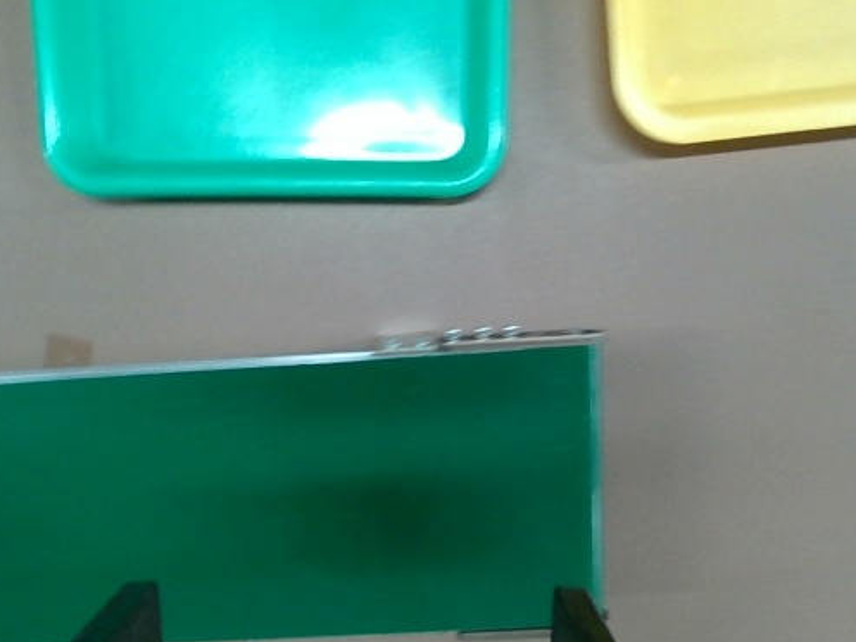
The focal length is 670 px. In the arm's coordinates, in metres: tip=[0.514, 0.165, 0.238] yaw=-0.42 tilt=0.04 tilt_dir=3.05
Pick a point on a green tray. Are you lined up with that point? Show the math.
Green tray: at (207, 68)
Spot straight below the gripper: (396, 433)
Offset right in the image: about -0.106 m
Offset up in the image: about 0.198 m
Image right, in the arm's axes = (cos(yaw), sin(yaw)) = (cos(-0.42), sin(-0.42)) = (0.913, -0.408)
Image up, in the arm's axes = (-sin(yaw), cos(yaw)) = (0.408, 0.913)
Move = offset right * image right + offset up * image up = -0.106 * (0.913, -0.408) + 0.198 * (0.408, 0.913) = (-0.016, 0.224) m
Target = tip + move = (0.514, 0.165) + (-0.016, 0.224) = (0.498, 0.389) m
Distance to move = sqrt((-0.016)^2 + 0.224^2) = 0.225 m
Lined up (within 0.02 m)? 0.225 >= 0.02, so no
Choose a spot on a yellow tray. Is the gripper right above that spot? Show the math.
Yellow tray: at (737, 38)
Spot straight below the gripper: (396, 433)
Offset right in the image: about 0.189 m
Offset up in the image: about 0.206 m
Image right, in the arm's axes = (cos(yaw), sin(yaw)) = (cos(-0.42), sin(-0.42)) = (0.913, -0.408)
Image up, in the arm's axes = (-sin(yaw), cos(yaw)) = (0.408, 0.913)
Move = offset right * image right + offset up * image up = 0.189 * (0.913, -0.408) + 0.206 * (0.408, 0.913) = (0.257, 0.111) m
Target = tip + move = (0.514, 0.165) + (0.257, 0.111) = (0.771, 0.276) m
Distance to move = sqrt(0.257^2 + 0.111^2) = 0.280 m
Lined up (within 0.02 m)? 0.280 >= 0.02, so no
